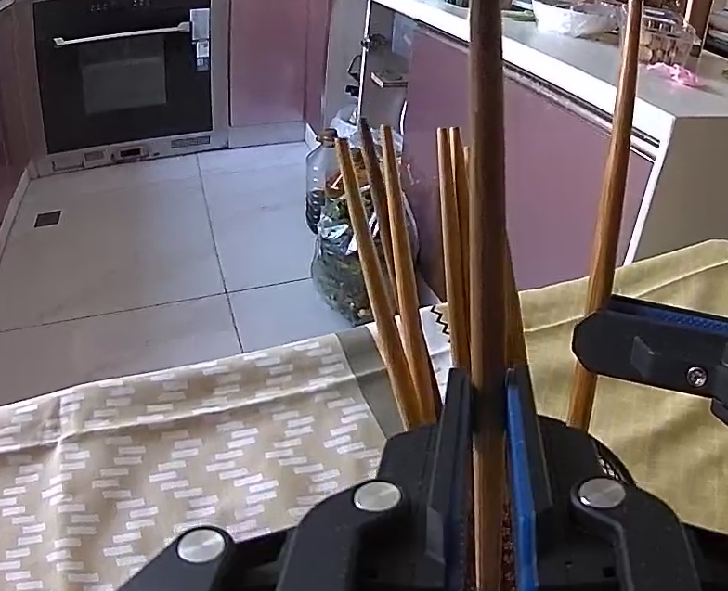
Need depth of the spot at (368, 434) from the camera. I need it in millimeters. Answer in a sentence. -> The spot at (368, 434) is at a depth of 326 millimeters.
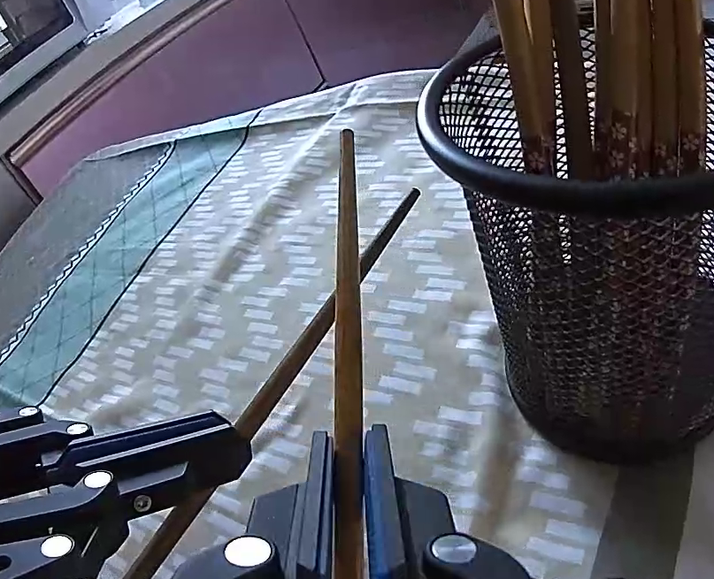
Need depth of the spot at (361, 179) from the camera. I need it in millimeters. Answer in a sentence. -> The spot at (361, 179) is at a depth of 288 millimeters.
